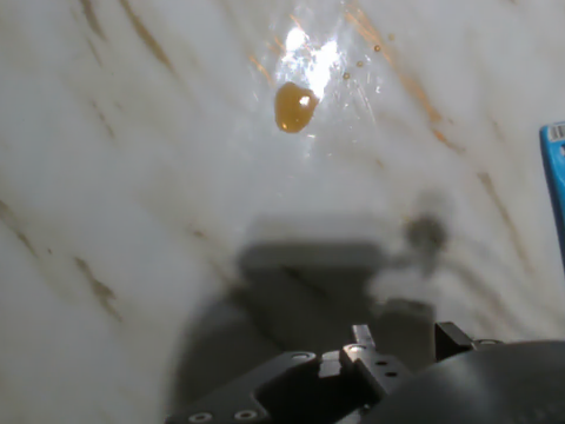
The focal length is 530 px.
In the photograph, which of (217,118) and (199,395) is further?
(199,395)

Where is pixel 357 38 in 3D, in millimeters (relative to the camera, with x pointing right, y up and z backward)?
(52, 120, -367)

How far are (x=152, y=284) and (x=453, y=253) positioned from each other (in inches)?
8.65

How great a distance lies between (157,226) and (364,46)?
19.3cm

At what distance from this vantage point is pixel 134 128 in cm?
37.8

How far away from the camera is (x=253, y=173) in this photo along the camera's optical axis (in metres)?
0.38

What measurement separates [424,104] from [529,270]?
144mm

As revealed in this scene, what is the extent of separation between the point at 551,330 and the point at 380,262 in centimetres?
13.9

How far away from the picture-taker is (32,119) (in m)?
0.38

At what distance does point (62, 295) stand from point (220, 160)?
5.87 inches

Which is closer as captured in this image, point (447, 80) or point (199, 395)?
point (447, 80)

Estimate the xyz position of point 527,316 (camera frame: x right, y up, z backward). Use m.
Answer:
(0.182, -0.077, -0.387)

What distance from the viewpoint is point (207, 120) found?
37.6 centimetres

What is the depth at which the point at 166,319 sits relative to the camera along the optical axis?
393mm

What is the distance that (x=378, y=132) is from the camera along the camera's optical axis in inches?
14.73

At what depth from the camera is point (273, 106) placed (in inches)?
14.71

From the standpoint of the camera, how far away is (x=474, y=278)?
0.38 m

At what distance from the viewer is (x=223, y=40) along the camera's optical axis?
0.37 m

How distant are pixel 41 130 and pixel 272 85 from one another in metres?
0.16

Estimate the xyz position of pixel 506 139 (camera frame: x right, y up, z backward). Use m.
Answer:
(0.160, 0.052, -0.372)
